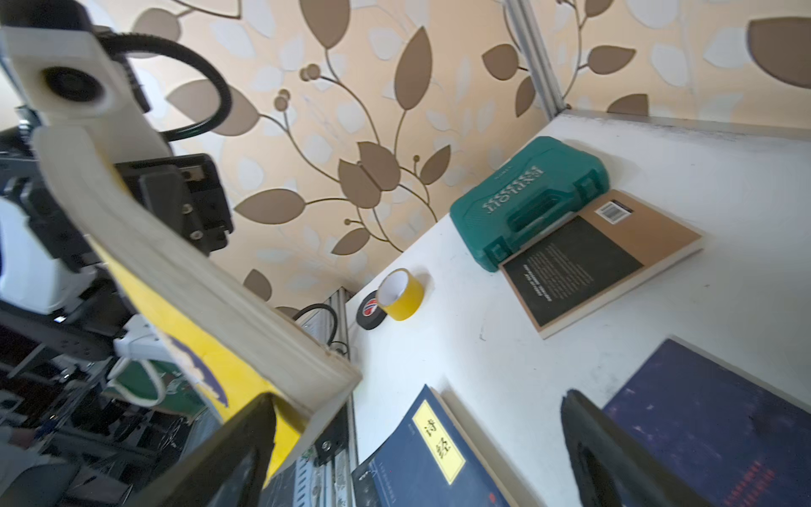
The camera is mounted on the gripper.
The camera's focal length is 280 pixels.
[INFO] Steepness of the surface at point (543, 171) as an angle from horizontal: 3 degrees
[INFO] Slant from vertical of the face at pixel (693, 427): 70 degrees
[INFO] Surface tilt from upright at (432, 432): 82 degrees
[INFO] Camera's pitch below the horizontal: 30 degrees
